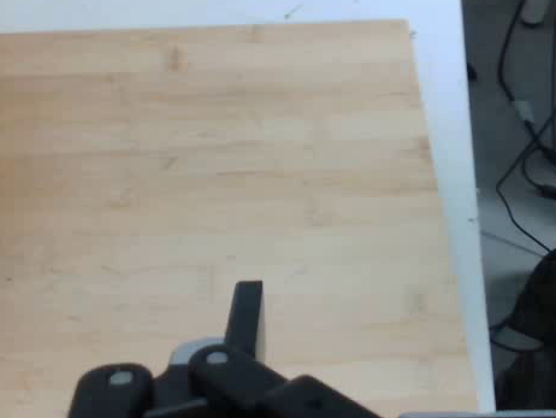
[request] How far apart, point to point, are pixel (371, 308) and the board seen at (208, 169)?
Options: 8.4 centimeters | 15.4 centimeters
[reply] 15.4 centimeters
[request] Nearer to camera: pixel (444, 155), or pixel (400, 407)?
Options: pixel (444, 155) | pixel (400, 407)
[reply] pixel (400, 407)
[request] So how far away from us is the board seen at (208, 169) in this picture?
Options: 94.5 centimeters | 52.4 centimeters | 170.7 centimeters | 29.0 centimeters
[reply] 52.4 centimeters
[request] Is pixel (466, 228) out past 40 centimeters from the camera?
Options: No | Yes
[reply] Yes
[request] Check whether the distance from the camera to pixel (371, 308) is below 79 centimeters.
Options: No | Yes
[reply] Yes
